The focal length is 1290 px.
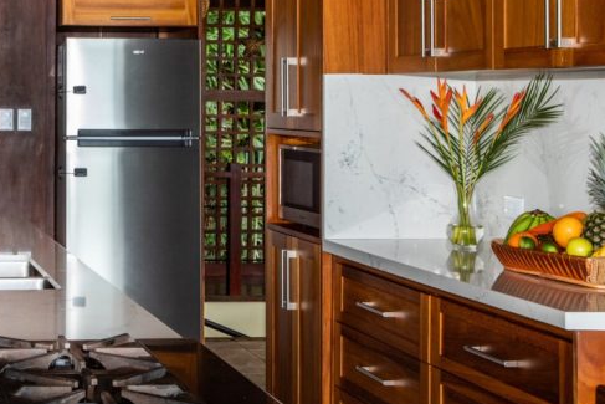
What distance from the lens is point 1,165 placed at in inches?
236

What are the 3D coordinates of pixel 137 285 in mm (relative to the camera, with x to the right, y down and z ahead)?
(-774, 391, 6004)

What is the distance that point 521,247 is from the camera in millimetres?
3262

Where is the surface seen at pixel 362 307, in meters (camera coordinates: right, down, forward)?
(0.18, 0.31, 3.86)

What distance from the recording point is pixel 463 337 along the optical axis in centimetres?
315

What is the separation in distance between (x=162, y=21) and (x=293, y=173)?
5.72ft

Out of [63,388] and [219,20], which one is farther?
[219,20]

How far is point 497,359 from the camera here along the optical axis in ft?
9.71

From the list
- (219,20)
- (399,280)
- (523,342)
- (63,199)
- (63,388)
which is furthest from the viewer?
(219,20)

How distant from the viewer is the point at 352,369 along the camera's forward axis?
396 centimetres

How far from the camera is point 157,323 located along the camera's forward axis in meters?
2.29

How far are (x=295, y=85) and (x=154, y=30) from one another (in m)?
1.93

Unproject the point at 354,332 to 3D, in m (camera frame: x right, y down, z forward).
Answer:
(0.16, 0.40, 3.94)

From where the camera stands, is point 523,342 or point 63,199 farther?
point 63,199

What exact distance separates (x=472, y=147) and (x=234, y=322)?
4.47 metres

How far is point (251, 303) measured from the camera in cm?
930

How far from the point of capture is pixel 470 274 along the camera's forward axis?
3.32 metres

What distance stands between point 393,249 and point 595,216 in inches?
36.9

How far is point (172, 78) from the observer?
5.89m

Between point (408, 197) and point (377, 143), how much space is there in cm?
20

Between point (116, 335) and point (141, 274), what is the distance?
3.91 meters

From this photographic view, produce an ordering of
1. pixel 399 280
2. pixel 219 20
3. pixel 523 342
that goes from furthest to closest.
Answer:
1. pixel 219 20
2. pixel 399 280
3. pixel 523 342

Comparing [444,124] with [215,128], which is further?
[215,128]
